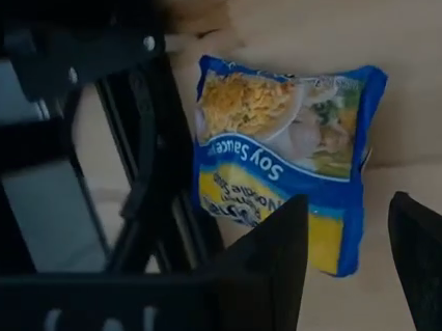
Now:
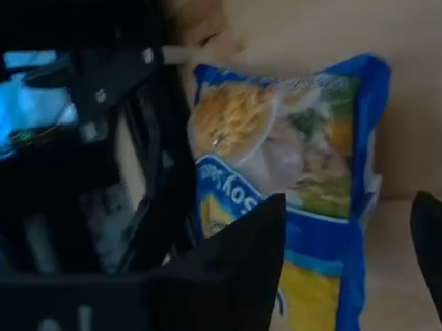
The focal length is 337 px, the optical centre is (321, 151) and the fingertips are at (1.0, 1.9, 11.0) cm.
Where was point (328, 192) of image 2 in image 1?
[336, 160]
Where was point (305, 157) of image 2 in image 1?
[321, 135]
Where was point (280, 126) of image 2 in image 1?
[305, 112]
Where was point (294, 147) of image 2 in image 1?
[314, 128]
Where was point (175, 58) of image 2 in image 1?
[173, 47]
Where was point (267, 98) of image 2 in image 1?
[291, 90]
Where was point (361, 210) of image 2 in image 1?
[360, 170]
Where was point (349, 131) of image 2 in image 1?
[355, 117]
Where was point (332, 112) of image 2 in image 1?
[344, 104]
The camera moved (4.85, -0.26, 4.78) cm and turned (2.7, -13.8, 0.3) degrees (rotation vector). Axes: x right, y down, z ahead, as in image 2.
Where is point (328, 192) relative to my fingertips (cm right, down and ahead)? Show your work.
Same point in image 1: (336, 160)
Lens distortion: small
Without the rotation = (336, 160) rotated by (-2.7, 13.8, -0.3) degrees = (420, 176)
Shift in x = 420 - 328 = 92 px
Pixels from centre = 420 - 321 = 99 px
Depth = (focal length * move right - pixels from centre * move ahead) / shift = (337 * 4.85 - 99 * 4.78) / 92 = (1634.45 - 473.22) / 92 = 1161.23 / 92 = 12.6 cm
Right of the camera = (x - centre x) * depth / focal length = (328 - 321) * 12.6 / 337 = 0.3 cm
Down from the camera = (y - centre y) * depth / focal length = (192 - 151) * 12.6 / 337 = 1.5 cm
From the fingertips = (right, down, depth) - fingertips = (0.3, 1.5, 12.6) - (1.0, 1.9, 11.0) = (-0.7, -0.4, 1.6) cm
Between the fingers? no
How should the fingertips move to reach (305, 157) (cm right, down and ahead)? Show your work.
Same point in image 1: (321, 135)
Lens distortion: small
Without the rotation = (321, 135) rotated by (-2.7, 13.8, -0.3) degrees = (404, 151)
Shift in x = 404 - 305 = 99 px
Pixels from centre = 404 - 321 = 83 px
Depth = (focal length * move right - pixels from centre * move ahead) / shift = (337 * 4.85 - 83 * 4.78) / 99 = (1634.45 - 396.74) / 99 = 1237.71 / 99 = 12.5 cm
Right of the camera = (x - centre x) * depth / focal length = (305 - 321) * 12.5 / 337 = -0.6 cm
Down from the camera = (y - centre y) * depth / focal length = (157 - 151) * 12.5 / 337 = 0.2 cm
From the fingertips = (right, down, depth) - fingertips = (-0.6, 0.2, 12.5) - (1.0, 1.9, 11.0) = (-1.6, -1.7, 1.5) cm
Between the fingers? no
